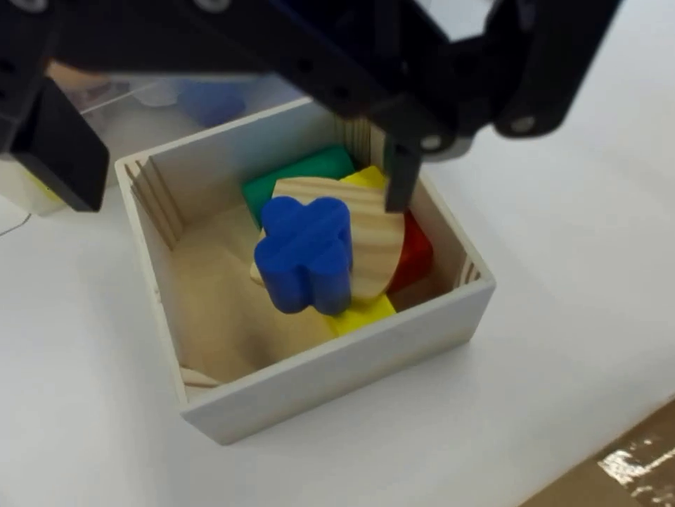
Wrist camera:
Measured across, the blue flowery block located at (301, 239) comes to four centimetres.
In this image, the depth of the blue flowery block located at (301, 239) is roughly twenty centimetres.
